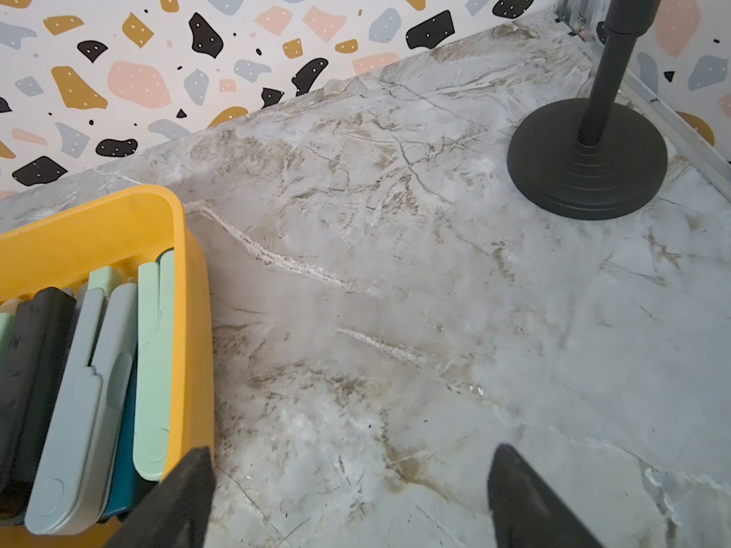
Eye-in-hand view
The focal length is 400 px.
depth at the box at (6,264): 0.330 meters
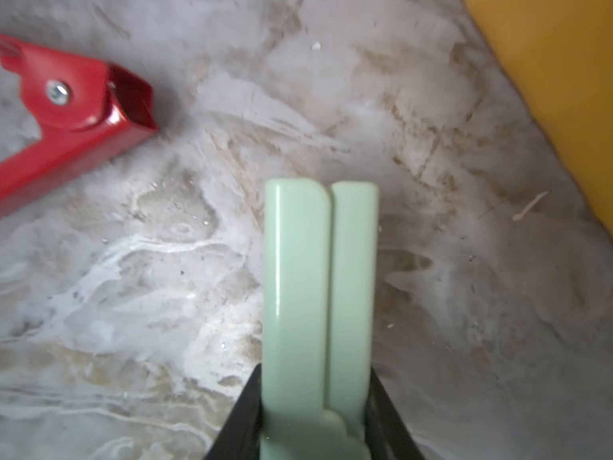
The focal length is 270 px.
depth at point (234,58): 0.113 meters
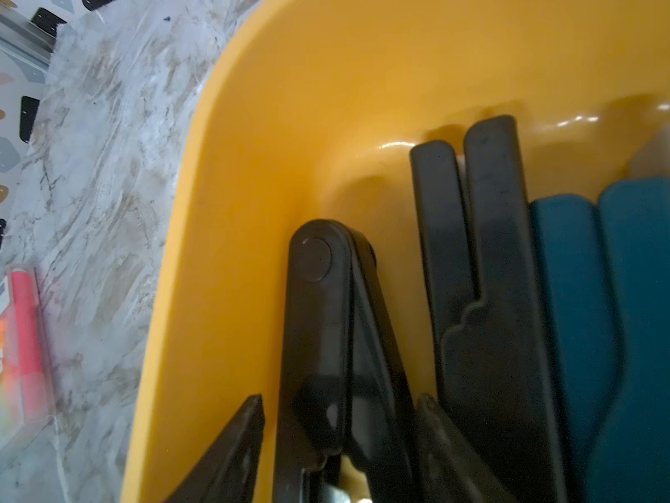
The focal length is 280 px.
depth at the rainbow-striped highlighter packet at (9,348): 0.228 meters
